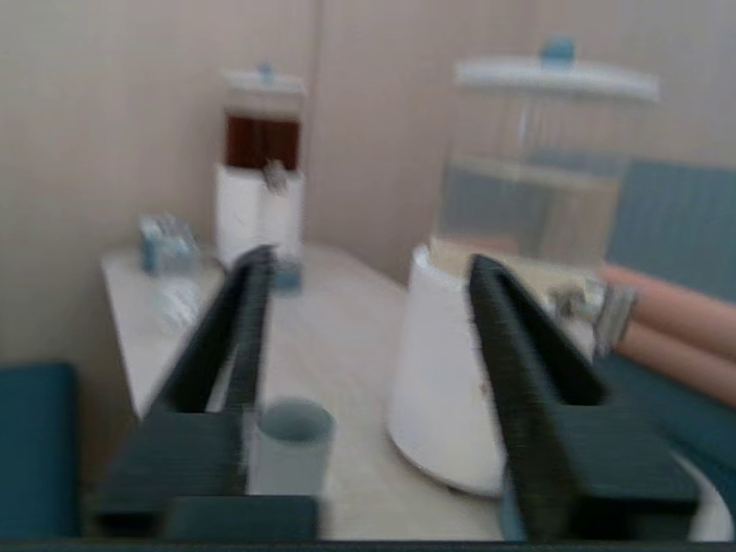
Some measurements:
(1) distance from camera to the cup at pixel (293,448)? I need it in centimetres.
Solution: The depth is 42.5 centimetres.
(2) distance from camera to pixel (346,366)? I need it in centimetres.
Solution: The depth is 82.1 centimetres.
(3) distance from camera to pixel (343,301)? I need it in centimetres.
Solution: The depth is 110.7 centimetres.
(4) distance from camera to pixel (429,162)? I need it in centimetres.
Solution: The depth is 163.5 centimetres.
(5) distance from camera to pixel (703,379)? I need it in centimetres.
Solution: The depth is 110.8 centimetres.
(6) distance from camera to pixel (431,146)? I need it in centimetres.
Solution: The depth is 161.9 centimetres.
